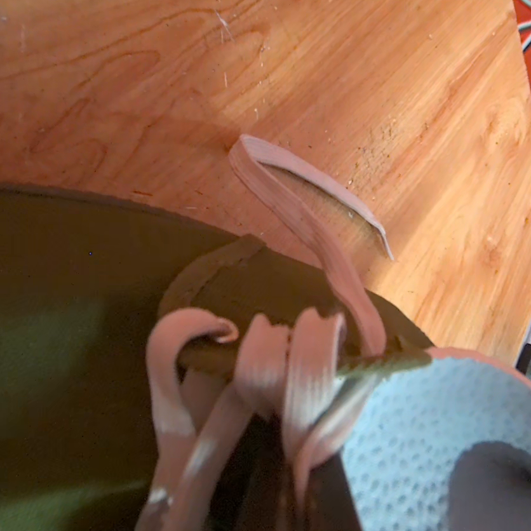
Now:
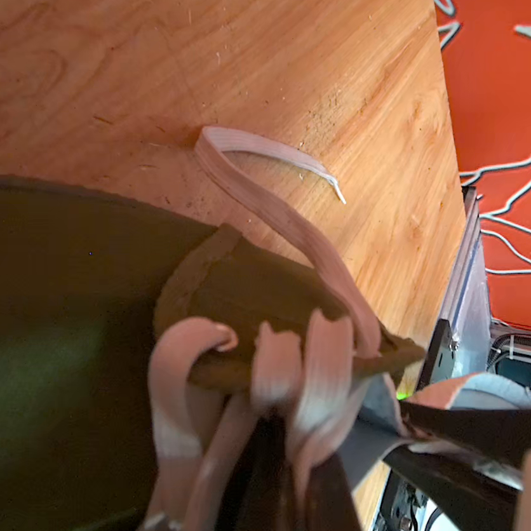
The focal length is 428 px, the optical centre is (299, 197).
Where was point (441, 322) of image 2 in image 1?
[528, 348]
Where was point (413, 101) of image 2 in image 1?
[487, 115]
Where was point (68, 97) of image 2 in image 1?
[108, 178]
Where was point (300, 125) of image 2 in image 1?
[348, 163]
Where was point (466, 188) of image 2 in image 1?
out of view
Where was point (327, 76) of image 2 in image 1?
[379, 107]
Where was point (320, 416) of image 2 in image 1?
moved
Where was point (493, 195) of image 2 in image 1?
out of view
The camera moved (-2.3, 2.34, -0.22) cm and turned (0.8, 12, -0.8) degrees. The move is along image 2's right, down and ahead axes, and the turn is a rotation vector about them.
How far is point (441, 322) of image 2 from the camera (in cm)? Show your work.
Match in image 1: (528, 348)
Lens distortion: small, but non-square pixels can throw off triangulation
Depth: about 48.1 cm
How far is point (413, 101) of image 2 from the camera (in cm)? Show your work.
Match in image 1: (487, 115)
Lens distortion: small, but non-square pixels can throw off triangulation
Depth: about 39.3 cm
